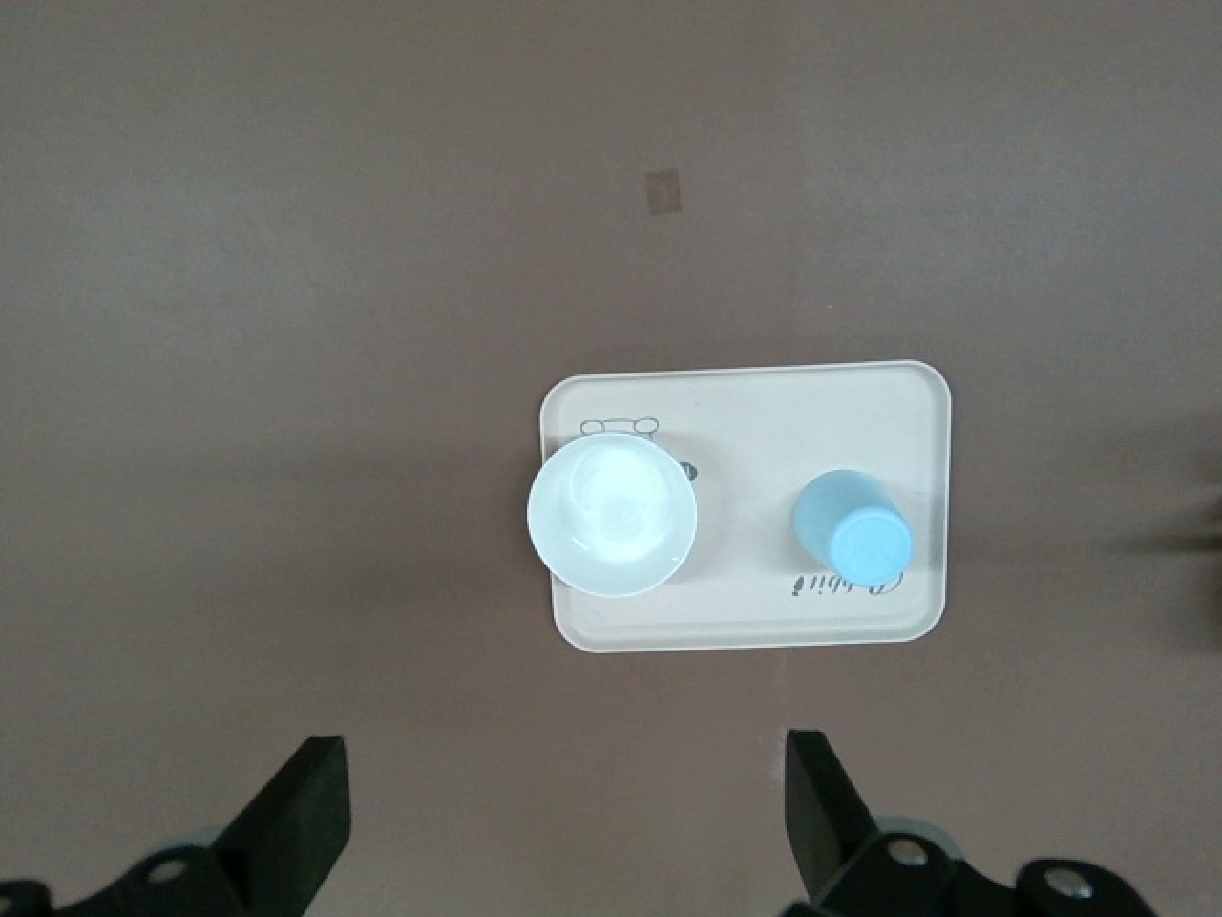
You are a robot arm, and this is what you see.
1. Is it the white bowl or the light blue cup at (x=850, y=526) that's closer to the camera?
the light blue cup
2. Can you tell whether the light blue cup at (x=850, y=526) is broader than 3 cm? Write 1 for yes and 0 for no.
1
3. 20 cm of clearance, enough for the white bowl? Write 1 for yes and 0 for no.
1
